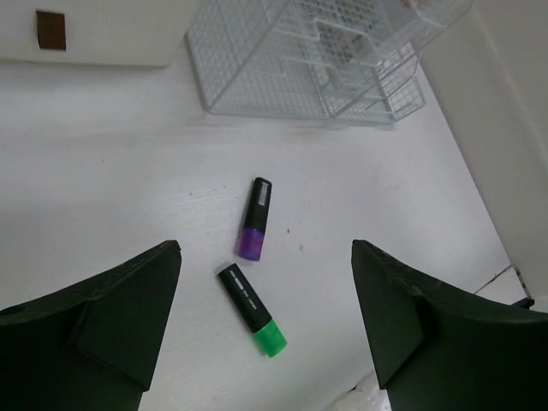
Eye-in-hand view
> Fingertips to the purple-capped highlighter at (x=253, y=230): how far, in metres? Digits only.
0.232
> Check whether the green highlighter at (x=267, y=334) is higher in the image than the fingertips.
no
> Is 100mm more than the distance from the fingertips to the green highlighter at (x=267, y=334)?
no
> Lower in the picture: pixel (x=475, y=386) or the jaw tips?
pixel (x=475, y=386)
